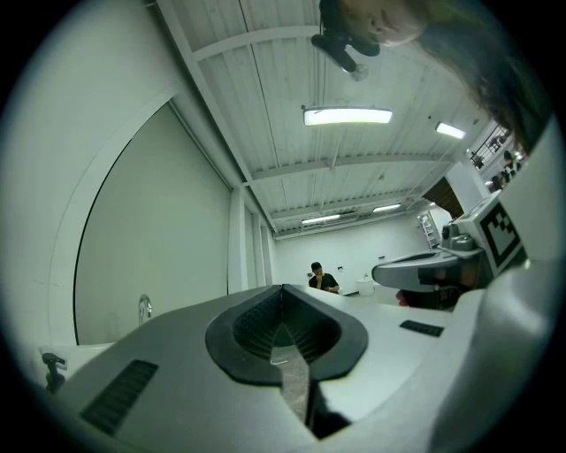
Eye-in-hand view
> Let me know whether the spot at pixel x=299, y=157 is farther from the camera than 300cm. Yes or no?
No.
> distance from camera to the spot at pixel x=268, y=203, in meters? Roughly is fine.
3.25m.
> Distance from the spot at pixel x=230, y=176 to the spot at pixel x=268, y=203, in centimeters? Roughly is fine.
148cm.
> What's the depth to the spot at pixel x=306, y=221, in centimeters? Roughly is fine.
387cm.
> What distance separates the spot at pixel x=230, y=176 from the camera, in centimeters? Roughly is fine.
185cm.
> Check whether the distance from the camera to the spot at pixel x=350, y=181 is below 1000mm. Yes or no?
No.
